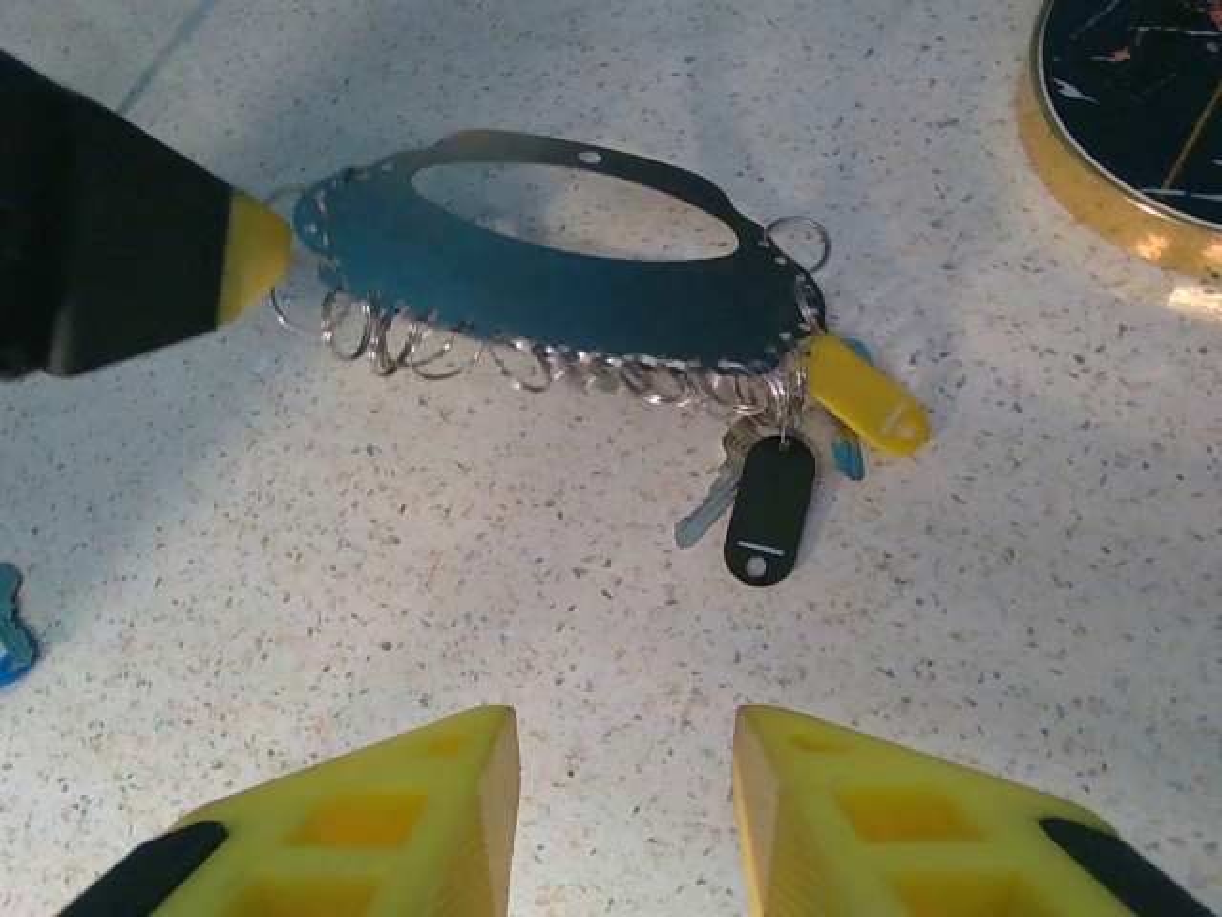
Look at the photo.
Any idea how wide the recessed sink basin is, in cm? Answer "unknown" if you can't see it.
unknown

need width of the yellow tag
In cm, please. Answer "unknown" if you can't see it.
2 cm.

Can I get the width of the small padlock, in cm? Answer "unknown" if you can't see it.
unknown

